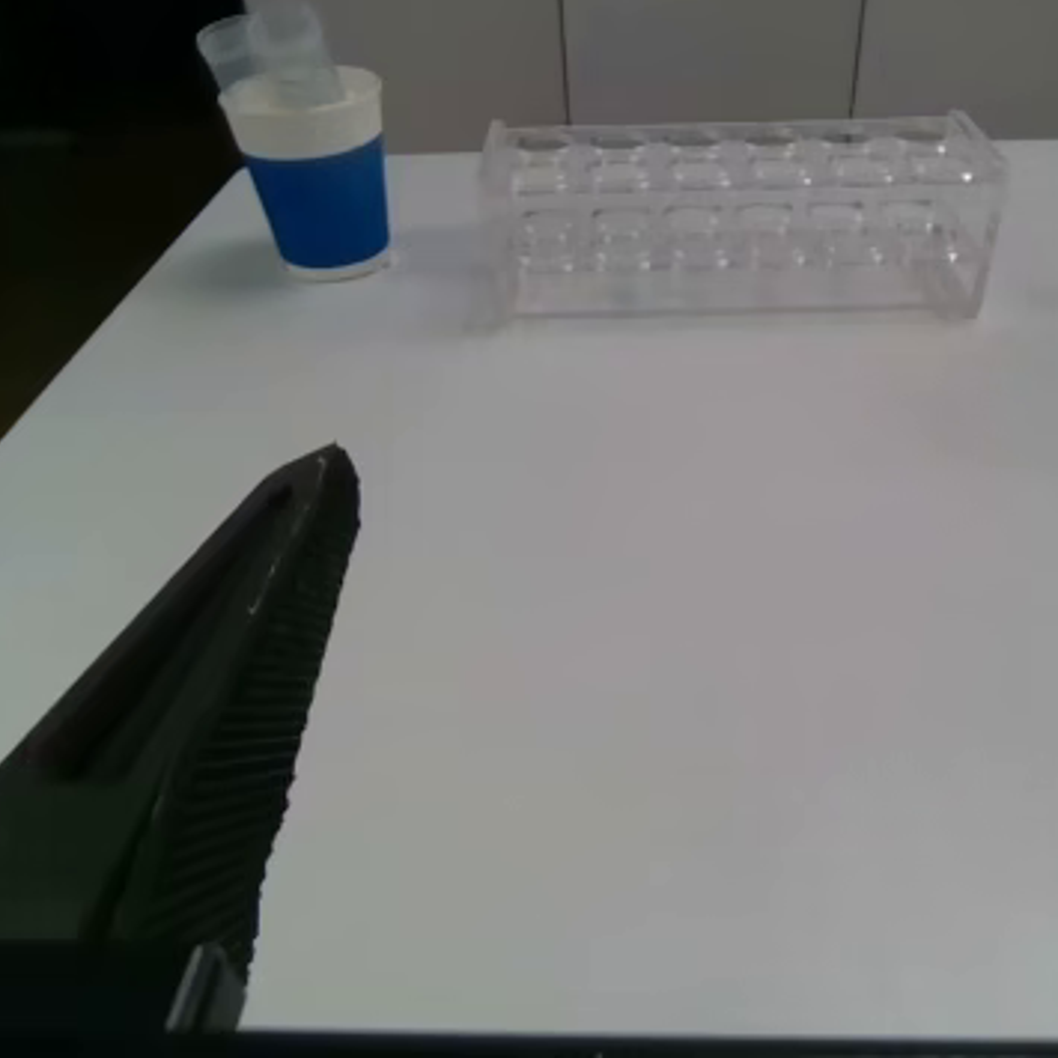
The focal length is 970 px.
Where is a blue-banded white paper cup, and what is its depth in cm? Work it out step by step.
Position in the image: (314, 147)
Opposite edges: (302, 107), (324, 279)
Apparent size = √((324 - 302)² + (279 - 107)²) = 173 px
True size ≈ 8.6 cm
Distance from the camera = focal length · true size / apparent size = 970 · 8.6 / 173 = 48.2 cm
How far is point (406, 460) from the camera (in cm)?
38.5
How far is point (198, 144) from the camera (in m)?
2.871
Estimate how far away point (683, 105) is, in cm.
132.8
